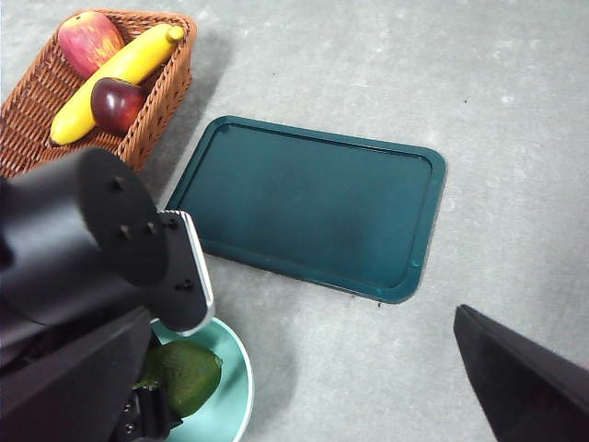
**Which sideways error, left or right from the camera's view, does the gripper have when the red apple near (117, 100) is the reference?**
right

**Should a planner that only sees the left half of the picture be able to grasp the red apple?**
yes

